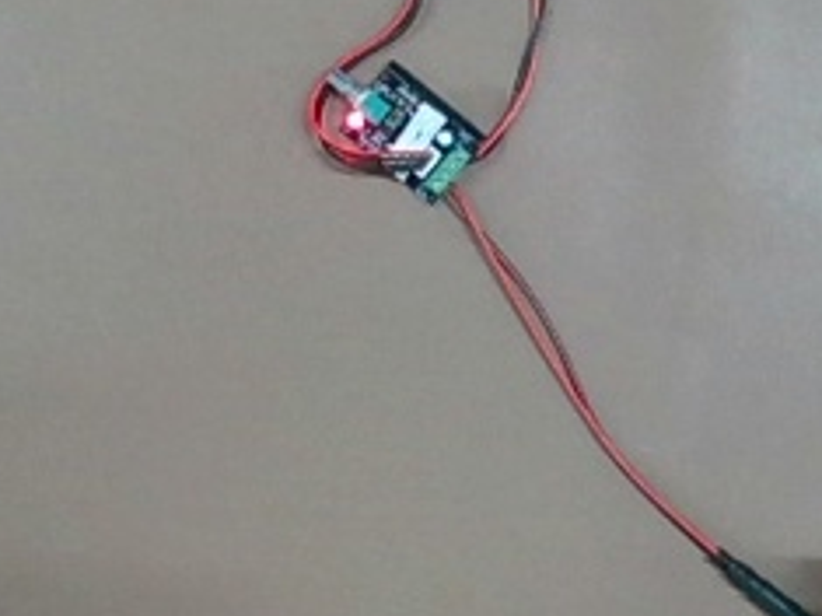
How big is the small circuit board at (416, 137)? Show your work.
True size ~ 5.1 cm
Endpoints: (361, 91), (461, 174)
Apparent size = sqrt((461 - 361)**2 + (174 - 91)**2) = 130 px
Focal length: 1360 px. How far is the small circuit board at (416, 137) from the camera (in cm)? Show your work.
Distance = focal length * true size / apparent size = 1360 * 5.1 / 130 = 53.4 cm
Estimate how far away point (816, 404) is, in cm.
57.2
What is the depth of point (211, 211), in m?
0.553
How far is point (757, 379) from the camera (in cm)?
57.0
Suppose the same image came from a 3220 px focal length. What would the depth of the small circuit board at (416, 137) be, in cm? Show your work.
Distance = focal length * true size / apparent size = 3220 * 5.1 / 130 = 126.3 cm
